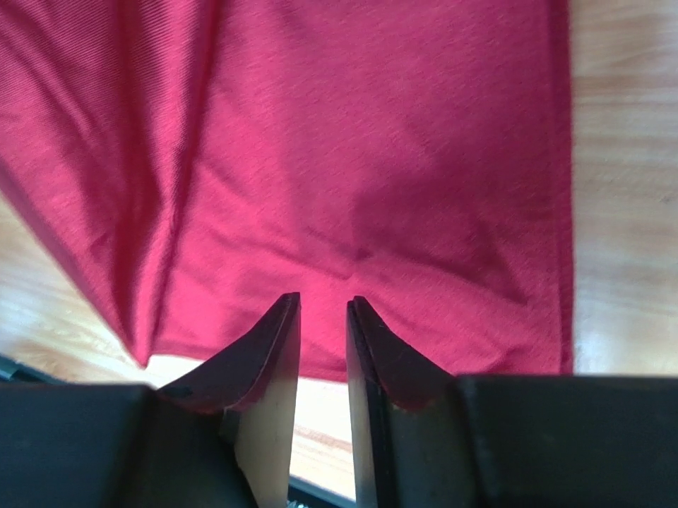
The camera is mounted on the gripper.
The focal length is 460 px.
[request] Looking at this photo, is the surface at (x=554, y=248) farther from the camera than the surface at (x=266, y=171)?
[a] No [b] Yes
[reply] [a] No
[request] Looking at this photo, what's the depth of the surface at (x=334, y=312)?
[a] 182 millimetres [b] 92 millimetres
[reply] [a] 182 millimetres
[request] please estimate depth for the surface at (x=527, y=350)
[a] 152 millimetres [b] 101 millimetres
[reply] [a] 152 millimetres
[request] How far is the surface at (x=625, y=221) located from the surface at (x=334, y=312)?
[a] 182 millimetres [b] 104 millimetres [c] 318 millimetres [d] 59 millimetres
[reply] [b] 104 millimetres
